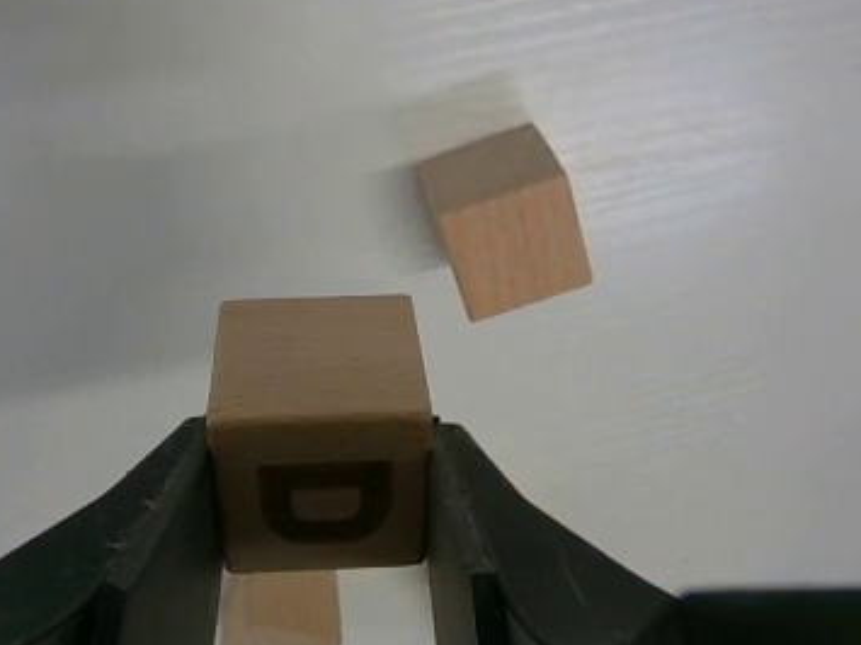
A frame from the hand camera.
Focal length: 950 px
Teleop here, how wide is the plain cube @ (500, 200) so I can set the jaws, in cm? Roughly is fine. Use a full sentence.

A grasp on the plain cube @ (500, 200) requires a jaw opening of about 3 centimetres.

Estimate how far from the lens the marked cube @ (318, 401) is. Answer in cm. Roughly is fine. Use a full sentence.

Along the camera's viewing axis, the marked cube @ (318, 401) is 13 centimetres out.

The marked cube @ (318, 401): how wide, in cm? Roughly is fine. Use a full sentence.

The breadth of the marked cube @ (318, 401) is about 3 centimetres.

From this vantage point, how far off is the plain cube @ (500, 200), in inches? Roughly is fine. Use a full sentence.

The distance between the lens and the plain cube @ (500, 200) is 8 inches.

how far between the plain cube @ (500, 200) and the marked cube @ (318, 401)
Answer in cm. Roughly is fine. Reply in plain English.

Straight-line distance, the plain cube @ (500, 200) to the marked cube @ (318, 401): 9 centimetres.

